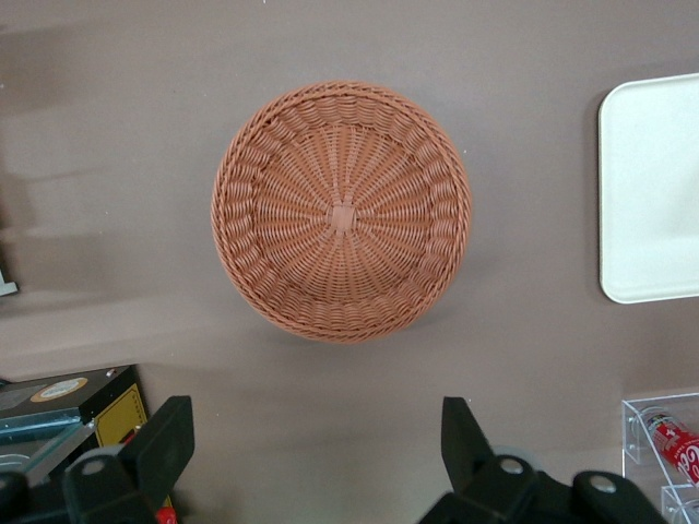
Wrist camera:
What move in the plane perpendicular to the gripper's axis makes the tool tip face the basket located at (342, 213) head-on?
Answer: 0.002 m to the right, 0.058 m up
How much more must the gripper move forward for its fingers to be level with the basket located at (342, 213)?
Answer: 0.369 m
